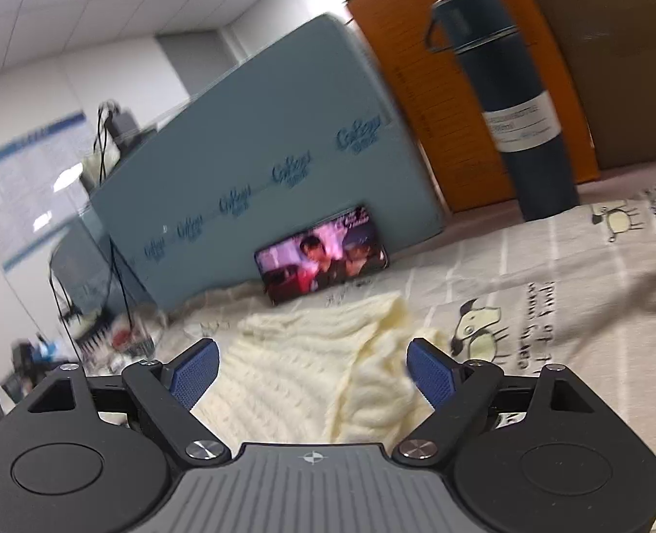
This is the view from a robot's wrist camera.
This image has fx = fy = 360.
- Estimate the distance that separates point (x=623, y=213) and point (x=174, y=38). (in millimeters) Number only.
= 3991
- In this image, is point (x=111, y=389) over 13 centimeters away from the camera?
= no
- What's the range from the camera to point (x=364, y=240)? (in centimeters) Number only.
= 39.3
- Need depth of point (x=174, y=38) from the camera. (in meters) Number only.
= 2.941
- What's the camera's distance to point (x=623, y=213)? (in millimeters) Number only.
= 217
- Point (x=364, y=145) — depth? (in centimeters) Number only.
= 36.1
